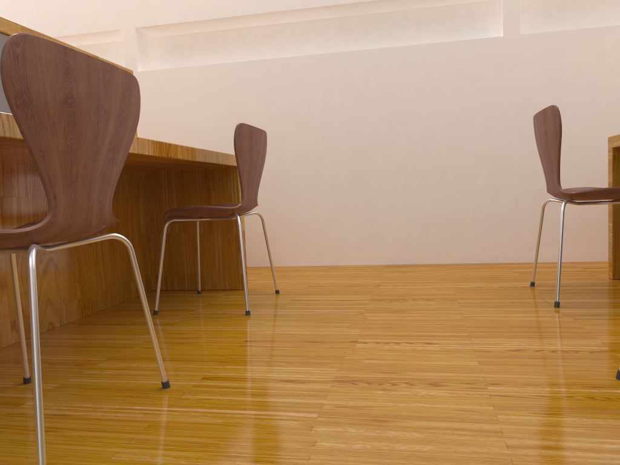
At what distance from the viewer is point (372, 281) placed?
252 cm

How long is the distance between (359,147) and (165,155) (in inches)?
60.6

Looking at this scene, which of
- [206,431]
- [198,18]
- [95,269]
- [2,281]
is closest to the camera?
[206,431]

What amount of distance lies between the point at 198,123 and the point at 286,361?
85.7 inches

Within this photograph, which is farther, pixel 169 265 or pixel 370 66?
pixel 370 66

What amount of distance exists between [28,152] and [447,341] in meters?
1.21

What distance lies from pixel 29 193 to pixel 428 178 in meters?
2.00

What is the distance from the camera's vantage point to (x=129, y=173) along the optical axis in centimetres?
234

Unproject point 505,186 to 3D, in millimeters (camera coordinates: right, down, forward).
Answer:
(1057, -247, 2897)

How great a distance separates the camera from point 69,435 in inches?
38.9

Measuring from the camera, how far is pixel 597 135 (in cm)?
279

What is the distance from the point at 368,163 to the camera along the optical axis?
3.03 meters

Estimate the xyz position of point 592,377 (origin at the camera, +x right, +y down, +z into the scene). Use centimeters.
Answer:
(61, 31, 116)

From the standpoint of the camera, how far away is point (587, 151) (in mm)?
2803

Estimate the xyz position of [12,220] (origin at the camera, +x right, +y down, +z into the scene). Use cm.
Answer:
(-92, -4, 166)

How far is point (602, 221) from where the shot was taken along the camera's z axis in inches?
111

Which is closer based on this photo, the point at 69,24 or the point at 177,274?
the point at 177,274

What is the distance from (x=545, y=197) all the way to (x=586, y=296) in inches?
39.4

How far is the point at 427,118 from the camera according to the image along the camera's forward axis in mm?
2951

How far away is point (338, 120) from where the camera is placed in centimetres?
305

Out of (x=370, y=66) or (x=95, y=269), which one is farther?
(x=370, y=66)

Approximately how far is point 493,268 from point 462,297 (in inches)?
30.6

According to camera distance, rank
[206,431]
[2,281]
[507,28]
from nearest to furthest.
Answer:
1. [206,431]
2. [2,281]
3. [507,28]
